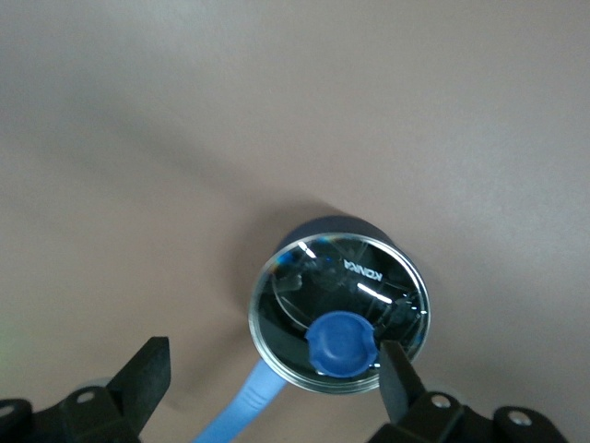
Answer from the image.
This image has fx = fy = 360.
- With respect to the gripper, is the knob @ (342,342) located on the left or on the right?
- right
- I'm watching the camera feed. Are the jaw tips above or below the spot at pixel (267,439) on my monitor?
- above
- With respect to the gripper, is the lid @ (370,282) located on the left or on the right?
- right
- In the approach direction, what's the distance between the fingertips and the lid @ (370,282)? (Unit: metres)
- about 0.200 m
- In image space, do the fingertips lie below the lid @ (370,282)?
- yes
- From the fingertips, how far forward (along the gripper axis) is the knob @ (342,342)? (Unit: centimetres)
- about 13.2 cm
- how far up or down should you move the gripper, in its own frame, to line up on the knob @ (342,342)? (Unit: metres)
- 0.048 m down
